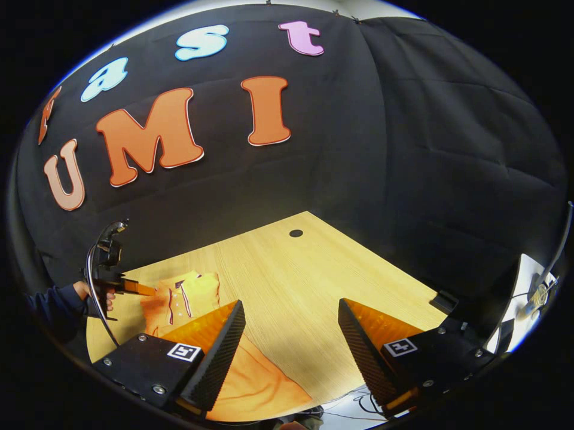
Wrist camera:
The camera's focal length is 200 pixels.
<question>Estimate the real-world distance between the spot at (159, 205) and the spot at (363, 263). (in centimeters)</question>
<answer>68.8 cm</answer>
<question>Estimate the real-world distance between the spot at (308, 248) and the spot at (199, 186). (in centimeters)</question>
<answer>43.6 cm</answer>
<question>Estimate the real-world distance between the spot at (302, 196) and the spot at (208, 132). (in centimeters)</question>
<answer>47.8 cm</answer>
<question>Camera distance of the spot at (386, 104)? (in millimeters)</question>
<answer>It's 559 mm away.</answer>
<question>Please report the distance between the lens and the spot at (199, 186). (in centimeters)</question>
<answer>The depth is 60.3 cm.</answer>
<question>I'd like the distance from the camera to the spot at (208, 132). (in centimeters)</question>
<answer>52.9 cm from the camera.</answer>
